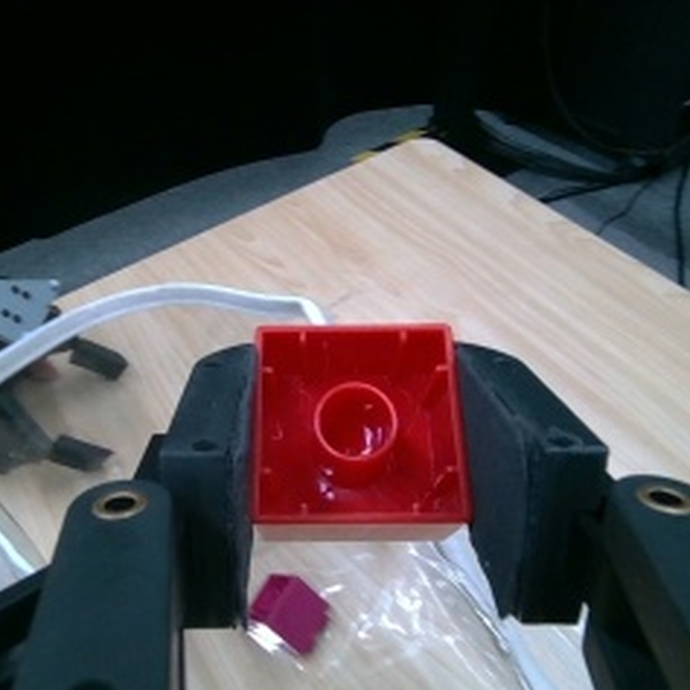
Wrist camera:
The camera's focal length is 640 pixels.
Give your best guess for how wide the small red plastic brick at (289, 609) is.

approximately 38 mm

From where this photo was taken, how far away is the small red plastic brick at (289, 609)?

approximately 342 mm

